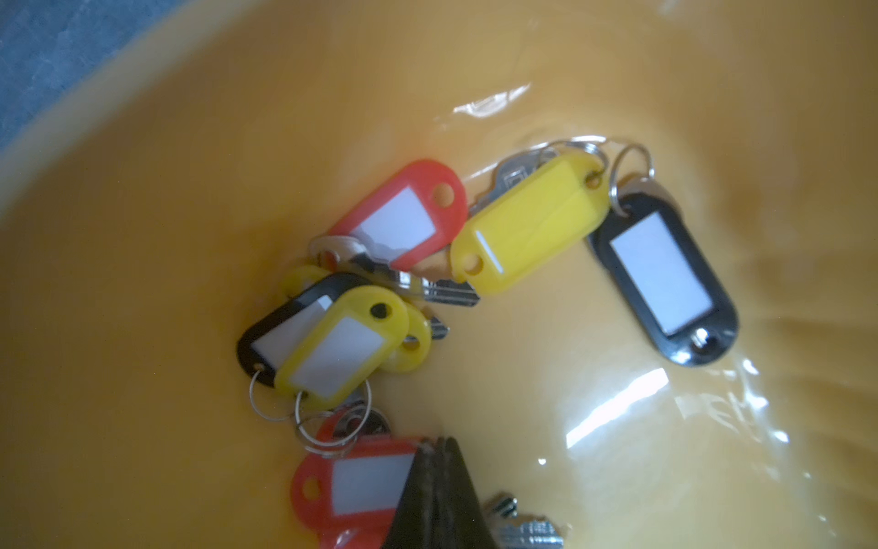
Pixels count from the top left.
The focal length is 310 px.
Q1. If the gripper's shell got scuffed by the black-tagged key seen at [650, 256], which side, left or right in the camera's view, would the scuff least likely be on?
A1. left

Q2. With the photo rotated by one half turn, is the red key tag seen at [409, 218] to the left or right of the black-tagged key seen at [650, 256]?
A2. right

